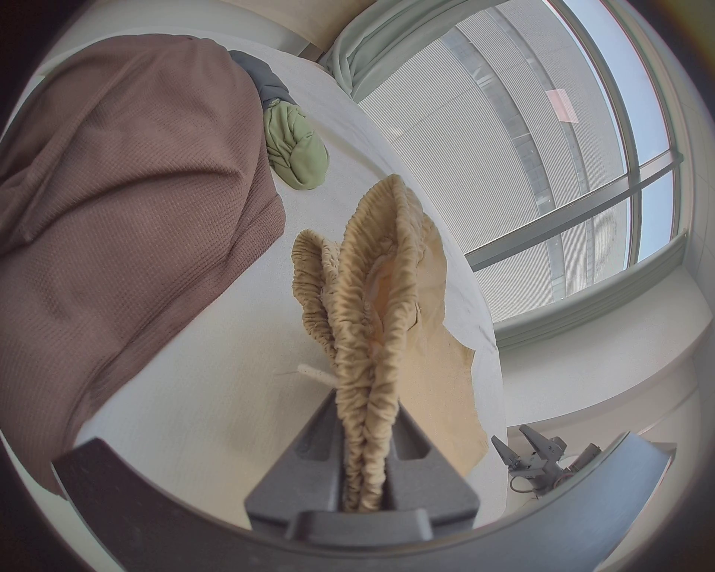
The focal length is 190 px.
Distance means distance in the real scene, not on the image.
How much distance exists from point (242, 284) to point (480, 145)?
52.65 inches

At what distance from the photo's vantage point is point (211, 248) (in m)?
0.10

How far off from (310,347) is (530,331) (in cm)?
209.7

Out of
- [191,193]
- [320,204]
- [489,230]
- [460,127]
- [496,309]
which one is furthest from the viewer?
[496,309]

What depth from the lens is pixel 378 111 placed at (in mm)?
837

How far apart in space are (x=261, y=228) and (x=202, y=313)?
0.267 feet

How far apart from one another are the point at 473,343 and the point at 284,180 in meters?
0.65

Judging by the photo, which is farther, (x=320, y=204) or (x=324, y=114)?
(x=324, y=114)

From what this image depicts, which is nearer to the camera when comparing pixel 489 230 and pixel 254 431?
pixel 254 431

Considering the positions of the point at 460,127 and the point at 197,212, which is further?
the point at 460,127

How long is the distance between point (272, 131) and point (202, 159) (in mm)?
125

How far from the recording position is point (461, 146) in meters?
0.87

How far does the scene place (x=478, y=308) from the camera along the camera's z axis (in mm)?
859

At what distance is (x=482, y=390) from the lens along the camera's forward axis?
46.6 centimetres

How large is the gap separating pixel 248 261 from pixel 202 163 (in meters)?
0.08

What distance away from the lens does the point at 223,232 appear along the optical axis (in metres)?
0.11

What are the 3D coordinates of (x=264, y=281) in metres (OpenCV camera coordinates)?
(-0.073, -0.004, 0.144)

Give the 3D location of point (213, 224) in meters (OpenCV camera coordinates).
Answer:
(-0.093, -0.040, 0.103)

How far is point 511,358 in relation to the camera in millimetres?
1505

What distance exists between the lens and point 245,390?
10.4 centimetres

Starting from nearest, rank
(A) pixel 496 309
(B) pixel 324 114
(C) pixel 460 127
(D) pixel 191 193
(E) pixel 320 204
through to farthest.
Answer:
(D) pixel 191 193 → (E) pixel 320 204 → (B) pixel 324 114 → (C) pixel 460 127 → (A) pixel 496 309

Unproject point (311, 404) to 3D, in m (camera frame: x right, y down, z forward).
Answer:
(-0.035, 0.091, 0.133)

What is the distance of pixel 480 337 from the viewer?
0.67 metres
